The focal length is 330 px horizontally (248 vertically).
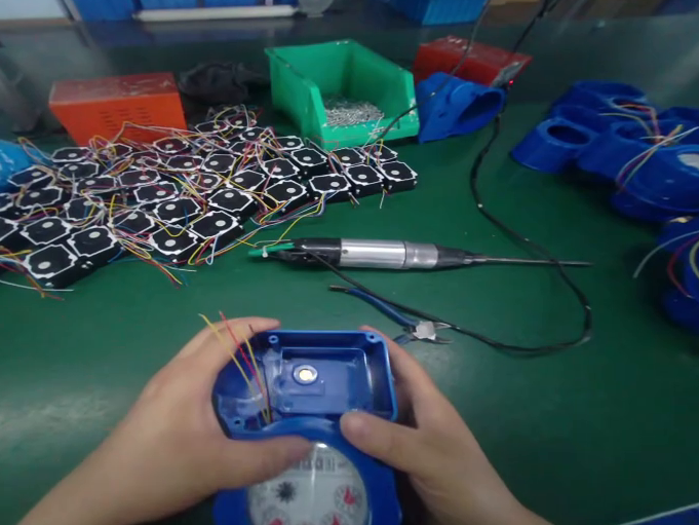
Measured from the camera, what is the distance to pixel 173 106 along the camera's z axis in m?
0.393

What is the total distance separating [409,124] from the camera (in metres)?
0.478

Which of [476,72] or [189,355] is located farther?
[476,72]

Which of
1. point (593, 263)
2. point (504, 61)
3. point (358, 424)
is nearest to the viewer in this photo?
point (358, 424)

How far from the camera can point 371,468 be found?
6.70 inches

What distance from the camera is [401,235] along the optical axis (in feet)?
1.322

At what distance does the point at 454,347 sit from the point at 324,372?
13.7 centimetres

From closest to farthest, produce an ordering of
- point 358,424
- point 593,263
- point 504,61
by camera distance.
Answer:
point 358,424, point 593,263, point 504,61

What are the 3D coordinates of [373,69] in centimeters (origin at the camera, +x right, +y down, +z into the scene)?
(3.8, -39.6, 48.6)

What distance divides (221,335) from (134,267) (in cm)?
21.0

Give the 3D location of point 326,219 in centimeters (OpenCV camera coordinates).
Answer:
(-3.0, -7.2, 40.7)

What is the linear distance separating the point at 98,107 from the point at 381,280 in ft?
1.523

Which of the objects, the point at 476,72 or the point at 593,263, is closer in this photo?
the point at 593,263

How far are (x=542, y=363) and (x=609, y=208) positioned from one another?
307 mm

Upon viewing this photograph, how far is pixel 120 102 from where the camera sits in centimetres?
36.3

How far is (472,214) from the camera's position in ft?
1.435

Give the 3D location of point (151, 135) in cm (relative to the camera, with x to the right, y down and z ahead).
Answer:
(-28.8, -24.7, 41.7)

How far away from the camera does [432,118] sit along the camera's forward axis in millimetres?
493

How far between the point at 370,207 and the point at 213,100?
1.427ft

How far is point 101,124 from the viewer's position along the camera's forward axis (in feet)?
1.234

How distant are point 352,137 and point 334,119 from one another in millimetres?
65

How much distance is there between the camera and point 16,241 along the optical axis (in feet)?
0.948
